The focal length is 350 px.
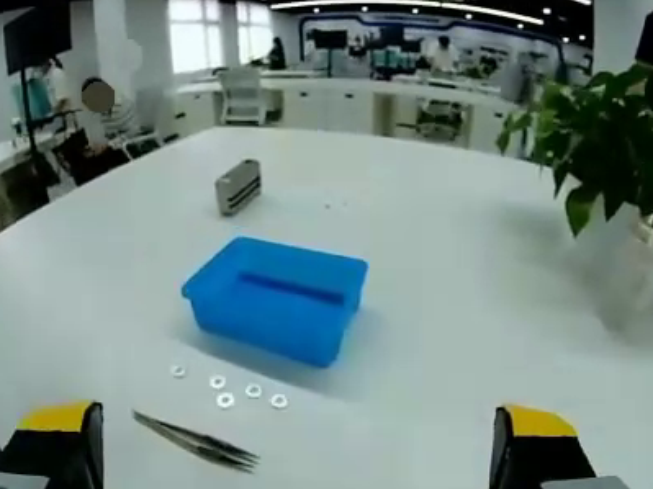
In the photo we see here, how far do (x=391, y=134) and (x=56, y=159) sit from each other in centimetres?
297.6

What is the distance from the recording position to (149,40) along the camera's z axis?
3.316m

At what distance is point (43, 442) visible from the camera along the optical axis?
5.9cm

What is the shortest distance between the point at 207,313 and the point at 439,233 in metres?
0.380

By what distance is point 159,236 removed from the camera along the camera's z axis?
51.9cm

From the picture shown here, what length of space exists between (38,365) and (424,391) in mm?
411

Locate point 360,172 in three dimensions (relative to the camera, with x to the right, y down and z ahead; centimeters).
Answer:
(7.9, -16.3, 77.5)

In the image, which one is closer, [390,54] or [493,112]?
[493,112]

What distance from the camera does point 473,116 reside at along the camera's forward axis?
92.06 inches

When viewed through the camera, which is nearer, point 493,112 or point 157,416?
point 157,416

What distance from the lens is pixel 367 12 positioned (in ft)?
16.734

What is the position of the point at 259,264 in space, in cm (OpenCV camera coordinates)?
(-8.2, 2.4, 42.0)

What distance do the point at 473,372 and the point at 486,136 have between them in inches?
97.93

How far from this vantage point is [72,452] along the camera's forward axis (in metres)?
0.061

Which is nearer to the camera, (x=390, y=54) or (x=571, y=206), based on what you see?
(x=571, y=206)

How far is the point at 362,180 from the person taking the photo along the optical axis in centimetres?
72.9

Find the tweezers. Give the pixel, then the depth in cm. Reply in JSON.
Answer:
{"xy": [197, 439], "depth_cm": 24.0}

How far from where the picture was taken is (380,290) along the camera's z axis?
0.418 meters
